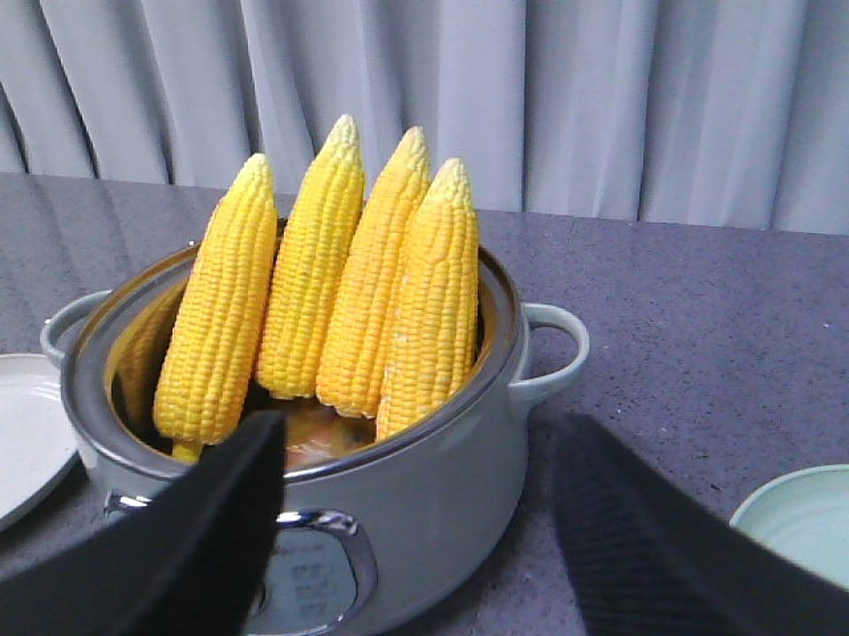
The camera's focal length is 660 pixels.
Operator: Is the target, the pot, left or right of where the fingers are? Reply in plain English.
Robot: Left, I think.
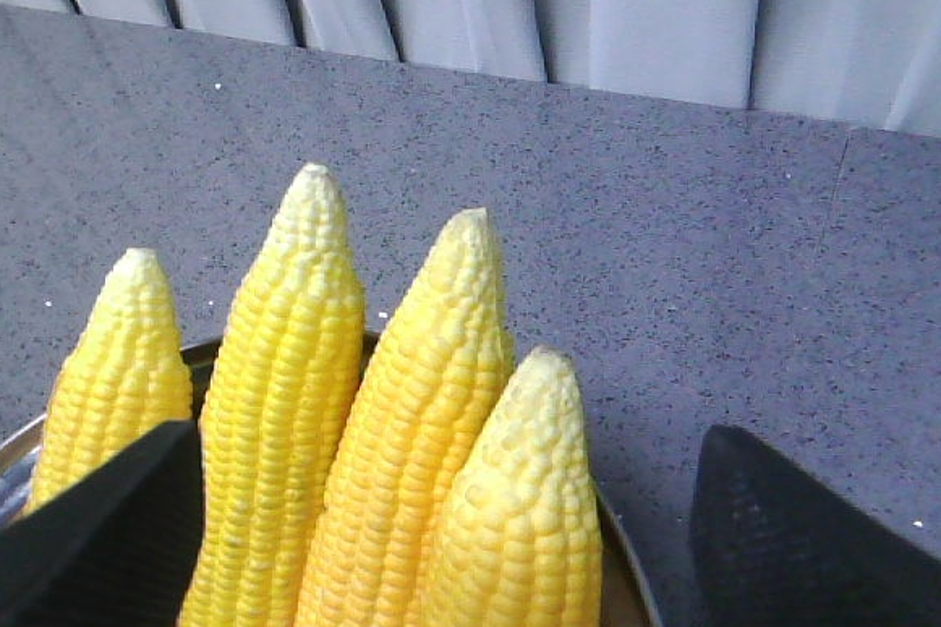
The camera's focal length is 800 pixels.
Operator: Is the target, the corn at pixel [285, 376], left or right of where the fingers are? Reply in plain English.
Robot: Left, I think.
